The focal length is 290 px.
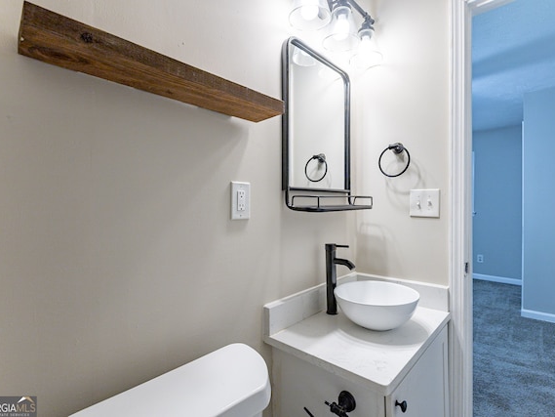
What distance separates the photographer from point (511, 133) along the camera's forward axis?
4.04 meters

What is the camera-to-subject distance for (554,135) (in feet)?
8.93

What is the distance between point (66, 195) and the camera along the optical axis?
613 mm

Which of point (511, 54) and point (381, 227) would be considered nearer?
point (381, 227)

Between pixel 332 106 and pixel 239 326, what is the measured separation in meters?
1.01

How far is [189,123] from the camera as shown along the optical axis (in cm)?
81

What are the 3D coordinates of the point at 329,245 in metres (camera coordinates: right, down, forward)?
(0.21, 0.15, 1.16)

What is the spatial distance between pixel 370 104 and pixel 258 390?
1.33 m

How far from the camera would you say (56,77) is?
0.60 m

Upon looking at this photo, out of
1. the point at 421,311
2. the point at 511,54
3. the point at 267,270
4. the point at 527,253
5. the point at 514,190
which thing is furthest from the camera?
the point at 514,190

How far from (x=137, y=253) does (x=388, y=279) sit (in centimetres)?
110

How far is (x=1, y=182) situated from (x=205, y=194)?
0.42 meters

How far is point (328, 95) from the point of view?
129 cm

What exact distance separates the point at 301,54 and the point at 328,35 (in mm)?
171

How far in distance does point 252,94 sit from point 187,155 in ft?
0.81

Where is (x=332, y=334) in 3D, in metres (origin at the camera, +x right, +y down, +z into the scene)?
(0.19, 0.44, 0.99)

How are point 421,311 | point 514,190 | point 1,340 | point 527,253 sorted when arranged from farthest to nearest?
point 514,190
point 527,253
point 421,311
point 1,340

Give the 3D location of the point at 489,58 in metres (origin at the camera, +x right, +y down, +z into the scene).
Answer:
(1.77, -1.25, 2.32)

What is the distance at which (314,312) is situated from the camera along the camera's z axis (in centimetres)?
117

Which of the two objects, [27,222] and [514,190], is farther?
[514,190]

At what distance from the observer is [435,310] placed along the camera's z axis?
1.21 meters

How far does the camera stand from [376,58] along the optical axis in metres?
1.33

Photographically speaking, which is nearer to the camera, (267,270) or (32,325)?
(32,325)
